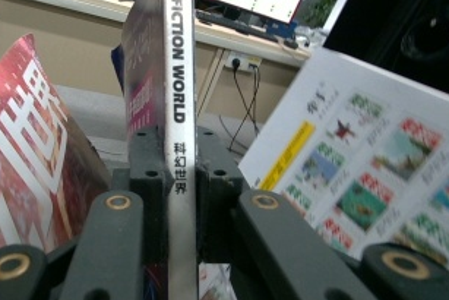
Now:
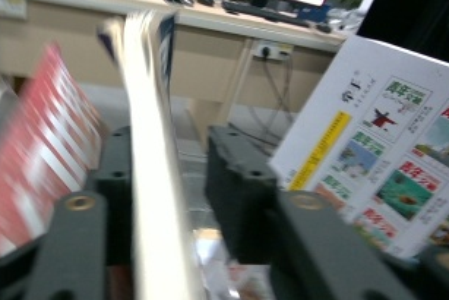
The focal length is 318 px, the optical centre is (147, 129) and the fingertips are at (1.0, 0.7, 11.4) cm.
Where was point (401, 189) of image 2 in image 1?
[359, 200]
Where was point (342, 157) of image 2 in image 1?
[306, 167]
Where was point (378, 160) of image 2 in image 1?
[338, 171]
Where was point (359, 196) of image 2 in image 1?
[319, 206]
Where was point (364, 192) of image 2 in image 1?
[325, 202]
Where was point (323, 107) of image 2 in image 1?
[289, 117]
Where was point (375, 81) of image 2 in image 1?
[338, 93]
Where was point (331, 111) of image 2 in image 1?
[296, 121]
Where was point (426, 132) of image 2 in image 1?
[383, 144]
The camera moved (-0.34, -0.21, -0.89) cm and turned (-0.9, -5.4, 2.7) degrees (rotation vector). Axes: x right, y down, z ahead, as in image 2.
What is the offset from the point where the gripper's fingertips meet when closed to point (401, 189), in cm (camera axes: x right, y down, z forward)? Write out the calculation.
Match in image 1: (359, 200)
Lens distortion: small
Without the rotation = (359, 200) rotated by (0.9, 5.4, -2.7) degrees = (408, 188)
Parallax in x = 408 - 401 = 7 px, too small to triangulate
Depth by eye: about 18.1 cm
Right of the camera: about 14.6 cm
Down from the camera: about 3.5 cm
Offset = (right, down, depth) - fingertips = (14.6, 3.5, 18.1) - (1.0, 0.7, 11.4) = (13.6, 2.8, 6.7) cm
Would closing now pinch that exact spot? no
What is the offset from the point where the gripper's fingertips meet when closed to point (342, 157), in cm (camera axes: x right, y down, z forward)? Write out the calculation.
Match in image 1: (306, 167)
Lens distortion: small
Without the rotation = (306, 167) rotated by (0.9, 5.4, -2.7) degrees = (347, 155)
Parallax in x = 347 - 342 = 5 px, too small to triangulate
Depth by eye: about 21.4 cm
Right of the camera: about 13.3 cm
Down from the camera: about 1.9 cm
Offset = (right, down, depth) - fingertips = (13.3, 1.9, 21.4) - (1.0, 0.7, 11.4) = (12.3, 1.2, 10.0) cm
Would closing now pinch that exact spot? no
